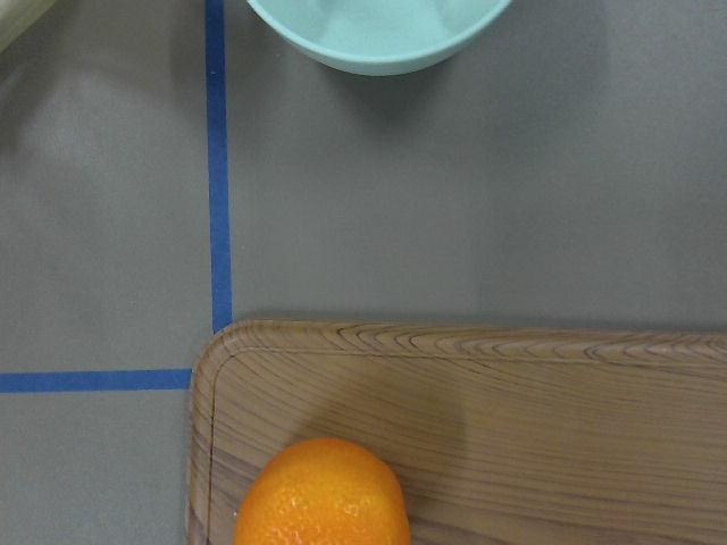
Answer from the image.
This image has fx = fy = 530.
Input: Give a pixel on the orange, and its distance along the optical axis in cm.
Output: <320, 494>, 19.9 cm
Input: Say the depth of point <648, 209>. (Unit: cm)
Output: approx. 25.8 cm
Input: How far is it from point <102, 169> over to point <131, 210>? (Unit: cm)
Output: approx. 2.6 cm
